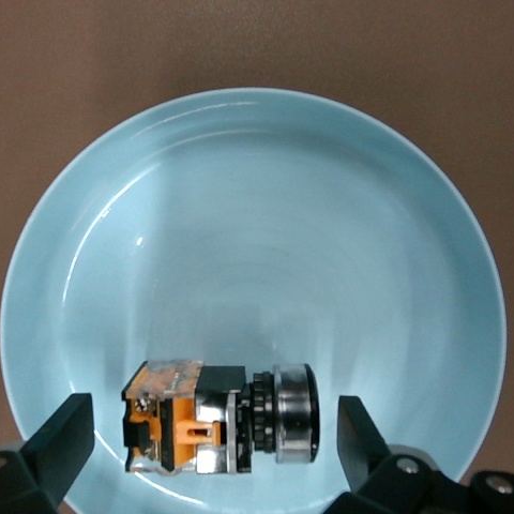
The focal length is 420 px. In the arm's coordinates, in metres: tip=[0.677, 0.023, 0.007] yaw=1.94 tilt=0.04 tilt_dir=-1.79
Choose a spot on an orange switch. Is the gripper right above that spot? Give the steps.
Orange switch: at (215, 417)
Where the gripper would land: (215, 418)
Offset right in the picture ≈ 0.004 m
Offset up in the picture ≈ 0.013 m
Picture right, in the arm's axes = (cos(yaw), sin(yaw)) = (cos(1.94), sin(1.94)) = (-0.361, 0.933)
Picture up, in the arm's axes = (-sin(yaw), cos(yaw)) = (-0.933, -0.361)
Move = offset right × picture right + offset up × picture up = 0.004 × (-0.361, 0.933) + 0.013 × (-0.933, -0.361) = (-0.014, -0.001) m
New position = tip + move = (0.677, 0.023) + (-0.014, -0.001) = (0.663, 0.022) m
Length of the move = √((-0.014)² + (-0.001)²) = 0.014 m
Lined up (within 0.02 m)? 0.014 < 0.02, so yes
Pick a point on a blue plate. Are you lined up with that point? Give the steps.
Blue plate: at (248, 214)
Where the gripper would land: (215, 418)
Offset right in the picture ≈ 0.015 m
Offset up in the picture ≈ 0.080 m
Picture right, in the arm's axes = (cos(yaw), sin(yaw)) = (cos(1.94), sin(1.94)) = (-0.361, 0.933)
Picture up, in the arm's axes = (-sin(yaw), cos(yaw)) = (-0.933, -0.361)
Move = offset right × picture right + offset up × picture up = 0.015 × (-0.361, 0.933) + 0.080 × (-0.933, -0.361) = (-0.080, -0.015) m
New position = tip + move = (0.677, 0.023) + (-0.080, -0.015) = (0.597, 0.008) m
Length of the move = √((-0.080)² + (-0.015)²) = 0.081 m
Lined up (within 0.02 m)? 0.081 ≥ 0.02, so no
